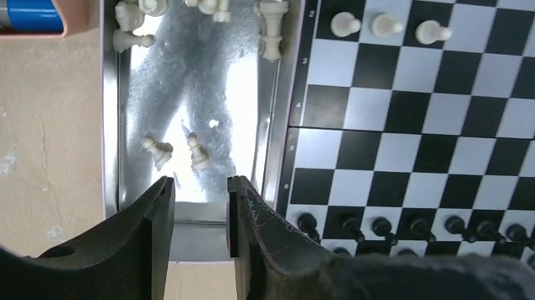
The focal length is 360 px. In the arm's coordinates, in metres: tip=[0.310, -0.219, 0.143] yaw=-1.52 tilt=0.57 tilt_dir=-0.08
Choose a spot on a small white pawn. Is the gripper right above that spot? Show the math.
Small white pawn: at (126, 39)
Where the gripper would land: (198, 111)
Error right in the picture ≈ -0.047 m
Error up in the picture ≈ 0.052 m
Picture right, in the arm's axes = (cos(yaw), sin(yaw)) = (cos(-1.52), sin(-1.52)) = (0.051, -0.999)
Picture up, in the arm's axes = (-sin(yaw), cos(yaw)) = (0.999, 0.051)
Move = error right × picture right + error up × picture up = -0.047 × (0.051, -0.999) + 0.052 × (0.999, 0.051) = (0.050, 0.050) m
Target = tip + move = (0.310, -0.219) + (0.050, 0.050) = (0.360, -0.169) m
Length of the move = √(0.050² + 0.050²) = 0.071 m
Lined up (within 0.02 m)? 0.071 ≥ 0.02, so no
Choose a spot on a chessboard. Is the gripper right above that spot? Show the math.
Chessboard: at (431, 137)
Where the gripper would land: (198, 111)
Error right in the picture ≈ 0.178 m
Error up in the picture ≈ -0.020 m
Picture right, in the arm's axes = (cos(yaw), sin(yaw)) = (cos(-1.52), sin(-1.52)) = (0.051, -0.999)
Picture up, in the arm's axes = (-sin(yaw), cos(yaw)) = (0.999, 0.051)
Move = error right × picture right + error up × picture up = 0.178 × (0.051, -0.999) + (-0.020) × (0.999, 0.051) = (-0.011, -0.179) m
Target = tip + move = (0.310, -0.219) + (-0.011, -0.179) = (0.299, -0.398) m
Length of the move = √((-0.011)² + (-0.179)²) = 0.179 m
Lined up (within 0.02 m)? 0.179 ≥ 0.02, so no
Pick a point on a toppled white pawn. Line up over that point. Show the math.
Toppled white pawn: at (431, 34)
Where the gripper would land: (198, 111)
Error right in the picture ≈ 0.159 m
Error up in the picture ≈ 0.058 m
Picture right, in the arm's axes = (cos(yaw), sin(yaw)) = (cos(-1.52), sin(-1.52)) = (0.051, -0.999)
Picture up, in the arm's axes = (-sin(yaw), cos(yaw)) = (0.999, 0.051)
Move = error right × picture right + error up × picture up = 0.159 × (0.051, -0.999) + 0.058 × (0.999, 0.051) = (0.066, -0.156) m
Target = tip + move = (0.310, -0.219) + (0.066, -0.156) = (0.376, -0.375) m
Length of the move = √(0.066² + (-0.156)²) = 0.169 m
Lined up before moving (within 0.02 m)? 0.169 ≥ 0.02, so no
